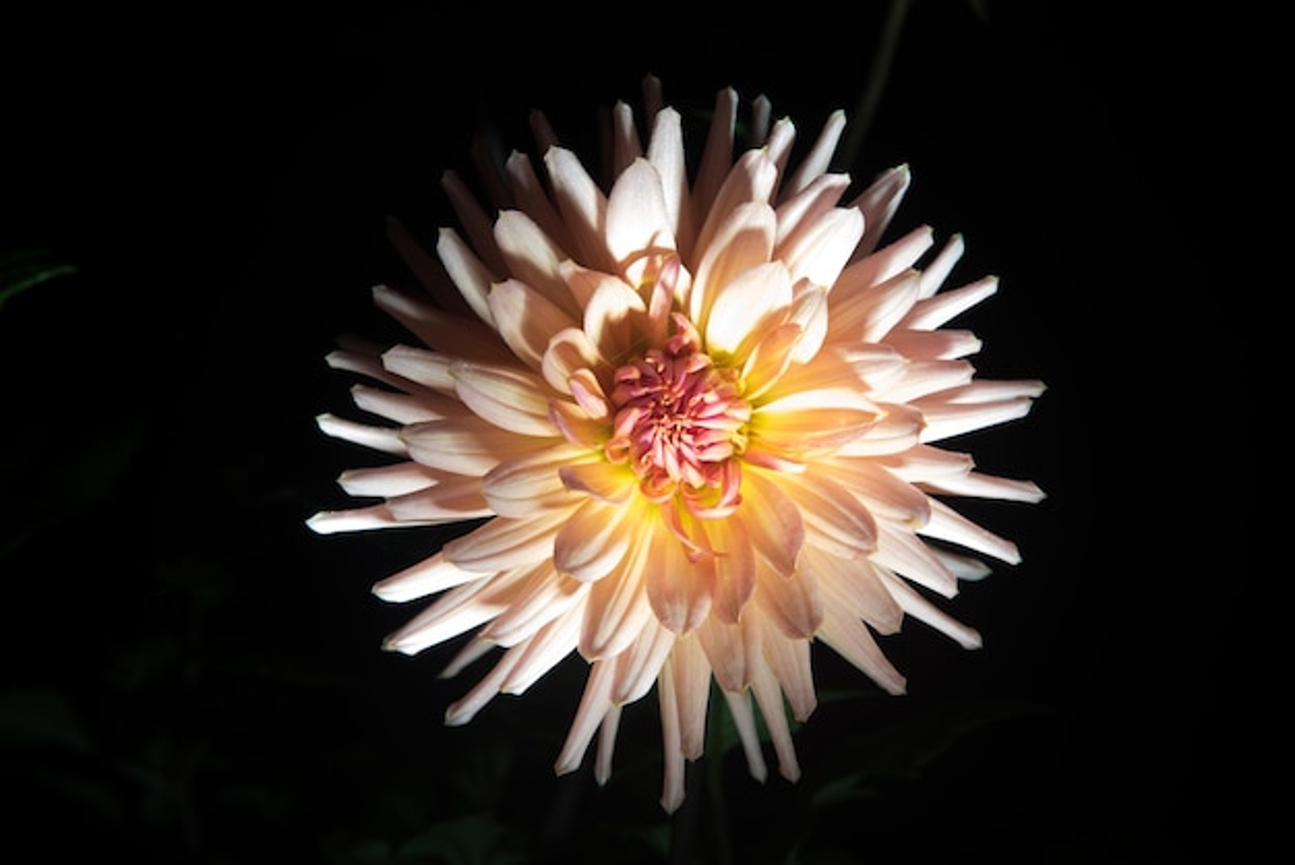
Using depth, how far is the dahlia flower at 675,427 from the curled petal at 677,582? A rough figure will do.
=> Best guess: 3 cm.
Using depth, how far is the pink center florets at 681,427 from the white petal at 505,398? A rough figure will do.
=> Best guess: 3 cm.
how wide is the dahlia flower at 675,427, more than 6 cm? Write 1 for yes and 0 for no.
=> 1
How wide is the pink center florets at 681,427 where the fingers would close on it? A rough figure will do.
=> Roughly 3 cm.
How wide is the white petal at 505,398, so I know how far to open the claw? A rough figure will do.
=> Maybe 1 cm.
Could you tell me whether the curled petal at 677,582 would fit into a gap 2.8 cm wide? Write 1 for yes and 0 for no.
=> 1
